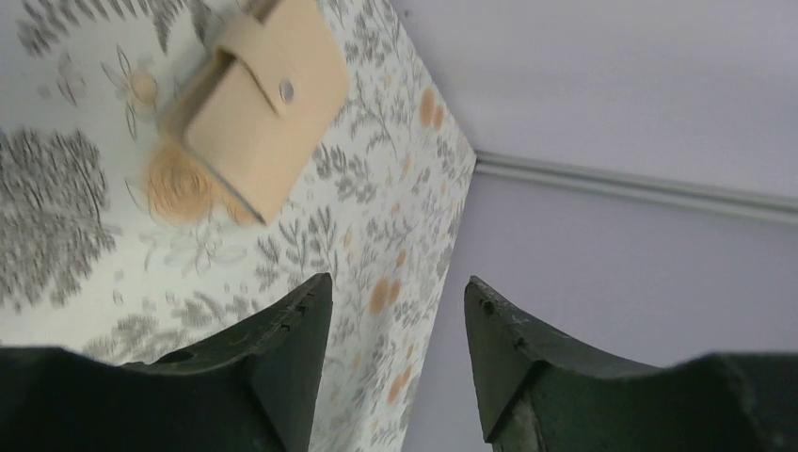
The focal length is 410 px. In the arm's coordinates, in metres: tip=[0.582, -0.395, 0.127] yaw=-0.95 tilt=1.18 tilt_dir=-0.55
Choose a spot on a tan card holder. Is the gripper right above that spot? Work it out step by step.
Tan card holder: at (250, 117)
Going straight down, the gripper lands at: (184, 224)
Offset right in the picture ≈ 0.032 m
Offset up in the picture ≈ 0.045 m
Picture right, in the arm's axes = (cos(yaw), sin(yaw)) = (cos(-0.95), sin(-0.95)) = (0.582, -0.813)
Picture up, in the arm's axes = (-sin(yaw), cos(yaw)) = (0.813, 0.582)
Move = offset right · picture right + offset up · picture up = 0.032 · (0.582, -0.813) + 0.045 · (0.813, 0.582) = (0.055, 0.000) m
Goal = tip + move = (0.582, -0.395) + (0.055, 0.000) = (0.637, -0.395) m
Distance to move = √(0.055² + 0.000²) = 0.055 m
Lined up (within 0.02 m)? 0.055 ≥ 0.02, so no
